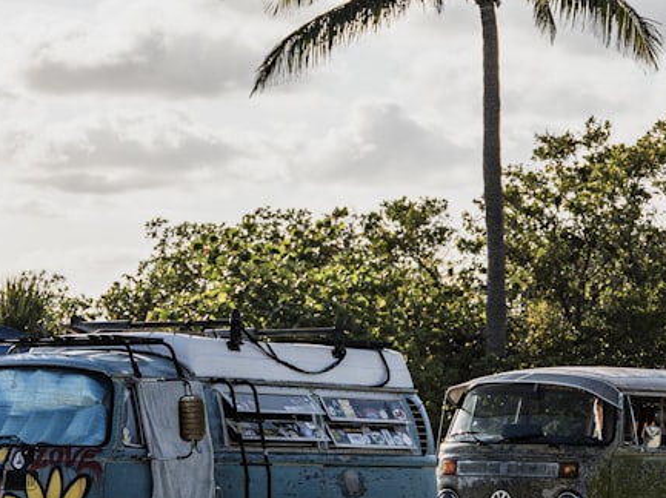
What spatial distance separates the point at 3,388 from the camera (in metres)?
15.0

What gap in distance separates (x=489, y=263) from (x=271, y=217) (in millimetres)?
8670

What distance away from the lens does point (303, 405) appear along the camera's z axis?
16585mm

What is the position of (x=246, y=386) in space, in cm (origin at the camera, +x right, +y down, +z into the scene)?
(-67, 107, 1608)

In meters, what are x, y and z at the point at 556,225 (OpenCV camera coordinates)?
(3.81, -0.41, 35.16)

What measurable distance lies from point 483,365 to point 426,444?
1143 centimetres

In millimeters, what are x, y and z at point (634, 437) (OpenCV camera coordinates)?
(2929, 1829, 20065)

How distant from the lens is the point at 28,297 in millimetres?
24497

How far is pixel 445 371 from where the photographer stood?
29.4 meters

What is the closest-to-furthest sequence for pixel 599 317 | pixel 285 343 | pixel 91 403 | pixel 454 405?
pixel 91 403 → pixel 285 343 → pixel 454 405 → pixel 599 317

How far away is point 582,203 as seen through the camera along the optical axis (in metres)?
35.0

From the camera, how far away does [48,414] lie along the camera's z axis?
14795mm

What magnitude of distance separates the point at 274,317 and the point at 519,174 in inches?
330

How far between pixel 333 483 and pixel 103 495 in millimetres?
2697

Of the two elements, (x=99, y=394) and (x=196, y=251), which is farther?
(x=196, y=251)

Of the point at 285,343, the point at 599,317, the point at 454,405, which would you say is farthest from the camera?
the point at 599,317

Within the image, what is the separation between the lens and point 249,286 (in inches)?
1177

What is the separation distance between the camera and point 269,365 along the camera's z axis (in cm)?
1642

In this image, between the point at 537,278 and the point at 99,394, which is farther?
the point at 537,278

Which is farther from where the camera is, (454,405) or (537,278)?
(537,278)

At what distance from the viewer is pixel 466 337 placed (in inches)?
1230

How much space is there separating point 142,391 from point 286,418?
179 centimetres

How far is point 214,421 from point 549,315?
18070 millimetres
